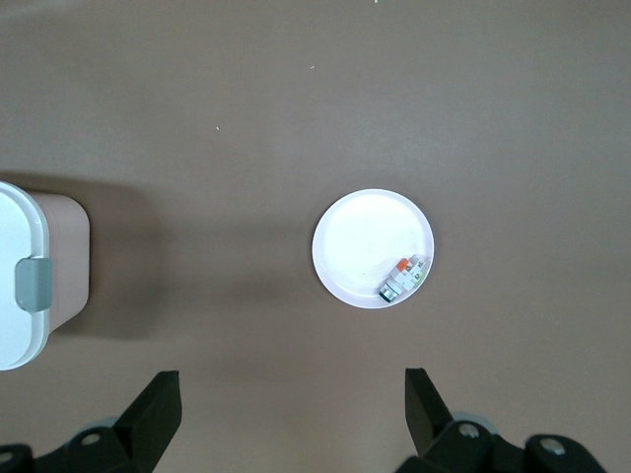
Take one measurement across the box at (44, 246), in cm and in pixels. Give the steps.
Real size ≈ 20.0 cm
Edges: (44, 194), (44, 344)
Size in the image = 344 - 194 = 150 px
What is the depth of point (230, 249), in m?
0.602
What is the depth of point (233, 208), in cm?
59.2
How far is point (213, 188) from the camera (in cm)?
58.9
